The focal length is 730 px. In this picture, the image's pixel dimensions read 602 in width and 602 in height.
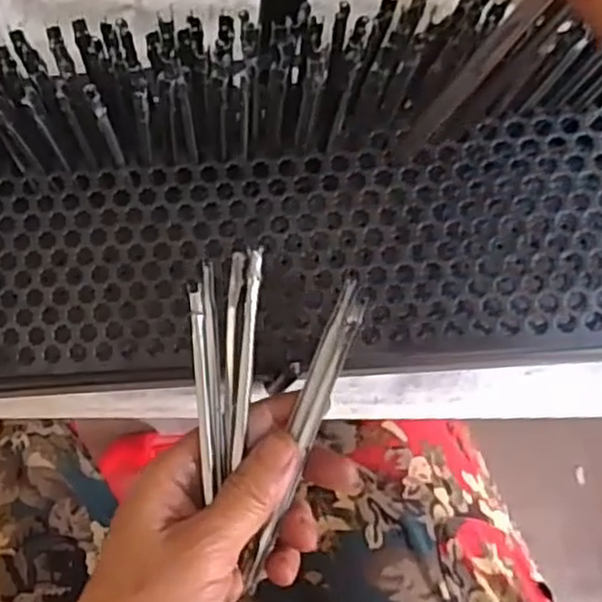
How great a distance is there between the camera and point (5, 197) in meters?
0.32

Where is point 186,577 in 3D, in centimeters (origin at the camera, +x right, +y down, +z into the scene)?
(-4.2, 10.1, 25.8)

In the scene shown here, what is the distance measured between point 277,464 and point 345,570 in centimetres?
17.5

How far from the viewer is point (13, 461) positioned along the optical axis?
45.1 cm

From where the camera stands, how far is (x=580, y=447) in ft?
3.45

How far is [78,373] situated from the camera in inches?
12.35

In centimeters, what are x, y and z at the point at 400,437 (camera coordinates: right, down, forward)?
(5.5, 8.4, 46.0)

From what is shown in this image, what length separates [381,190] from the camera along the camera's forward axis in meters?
0.34

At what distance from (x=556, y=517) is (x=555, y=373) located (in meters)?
0.70

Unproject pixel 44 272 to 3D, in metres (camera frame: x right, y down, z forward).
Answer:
(-0.116, -0.013, 0.316)

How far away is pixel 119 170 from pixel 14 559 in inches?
9.97

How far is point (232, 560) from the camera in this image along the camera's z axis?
268mm

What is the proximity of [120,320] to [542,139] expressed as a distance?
0.20 m

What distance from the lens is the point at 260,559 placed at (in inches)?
11.32

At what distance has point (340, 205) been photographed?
1.119ft

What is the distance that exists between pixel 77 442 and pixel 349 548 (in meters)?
0.20

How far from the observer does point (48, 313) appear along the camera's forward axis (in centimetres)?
31.2

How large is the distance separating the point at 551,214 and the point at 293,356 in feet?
0.42
